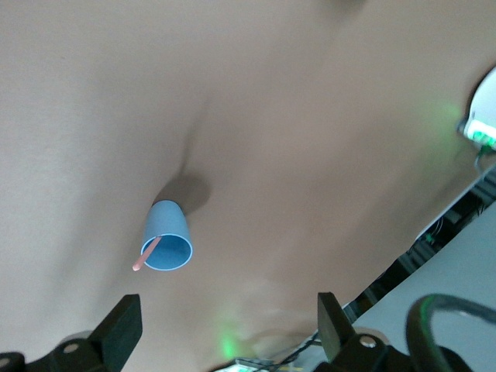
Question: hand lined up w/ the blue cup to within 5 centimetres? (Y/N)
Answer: N.

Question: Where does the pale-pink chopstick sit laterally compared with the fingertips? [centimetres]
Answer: Left: 12.8 centimetres.

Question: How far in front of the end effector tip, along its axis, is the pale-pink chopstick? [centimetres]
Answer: Approximately 22.9 centimetres.

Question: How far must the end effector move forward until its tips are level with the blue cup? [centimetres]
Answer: Approximately 30.1 centimetres.

